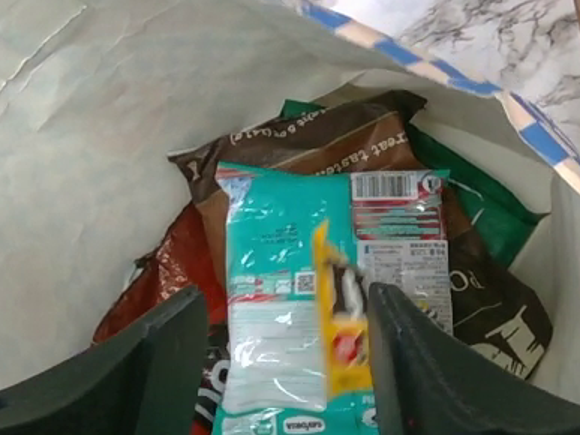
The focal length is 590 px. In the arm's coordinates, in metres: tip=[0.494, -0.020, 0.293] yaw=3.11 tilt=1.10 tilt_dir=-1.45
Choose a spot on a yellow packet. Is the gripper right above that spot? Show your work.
Yellow packet: at (339, 323)
Where the gripper would land: (408, 325)
Offset right in the image: about -0.023 m
Offset up in the image: about -0.002 m
Image right, in the arm's axes = (cos(yaw), sin(yaw)) = (cos(3.11), sin(3.11)) = (-1.000, 0.032)
Image up, in the arm's axes = (-sin(yaw), cos(yaw)) = (-0.032, -1.000)
Move = offset right * image right + offset up * image up = -0.023 * (-1.000, 0.032) + (-0.002) * (-0.032, -1.000) = (0.023, 0.001) m
New position = tip + move = (0.494, -0.020) + (0.023, 0.001) = (0.517, -0.019) m
Length of the move = sqrt(0.023^2 + 0.001^2) = 0.023 m
Lined up (within 0.02 m)? 0.023 >= 0.02, so no
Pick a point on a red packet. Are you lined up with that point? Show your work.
Red packet: at (152, 291)
Where the gripper would land: (408, 325)
Offset right in the image: about -0.142 m
Offset up in the image: about 0.019 m
Image right, in the arm's axes = (cos(yaw), sin(yaw)) = (cos(3.11), sin(3.11)) = (-1.000, 0.032)
Image up, in the arm's axes = (-sin(yaw), cos(yaw)) = (-0.032, -1.000)
Move = offset right * image right + offset up * image up = -0.142 * (-1.000, 0.032) + 0.019 * (-0.032, -1.000) = (0.141, -0.024) m
New position = tip + move = (0.494, -0.020) + (0.141, -0.024) = (0.635, -0.044) m
Length of the move = sqrt(0.141^2 + (-0.024)^2) = 0.143 m
Lined up (within 0.02 m)? 0.143 >= 0.02, so no
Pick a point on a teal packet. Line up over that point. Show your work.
Teal packet: at (272, 353)
Where the gripper would land: (408, 325)
Offset right in the image: about -0.056 m
Offset up in the image: about -0.017 m
Image right, in the arm's axes = (cos(yaw), sin(yaw)) = (cos(3.11), sin(3.11)) = (-1.000, 0.032)
Image up, in the arm's axes = (-sin(yaw), cos(yaw)) = (-0.032, -1.000)
Move = offset right * image right + offset up * image up = -0.056 * (-1.000, 0.032) + (-0.017) * (-0.032, -1.000) = (0.057, 0.015) m
New position = tip + move = (0.494, -0.020) + (0.057, 0.015) = (0.551, -0.005) m
Length of the move = sqrt(0.057^2 + 0.015^2) = 0.059 m
Lined up before moving (within 0.02 m)? 0.059 >= 0.02, so no
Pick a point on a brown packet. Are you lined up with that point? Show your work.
Brown packet: at (324, 143)
Where the gripper would land: (408, 325)
Offset right in the image: about -0.036 m
Offset up in the image: about 0.105 m
Image right, in the arm's axes = (cos(yaw), sin(yaw)) = (cos(3.11), sin(3.11)) = (-1.000, 0.032)
Image up, in the arm's axes = (-sin(yaw), cos(yaw)) = (-0.032, -1.000)
Move = offset right * image right + offset up * image up = -0.036 * (-1.000, 0.032) + 0.105 * (-0.032, -1.000) = (0.033, -0.106) m
New position = tip + move = (0.494, -0.020) + (0.033, -0.106) = (0.527, -0.126) m
Length of the move = sqrt(0.033^2 + (-0.106)^2) = 0.111 m
Lined up (within 0.02 m)? 0.111 >= 0.02, so no
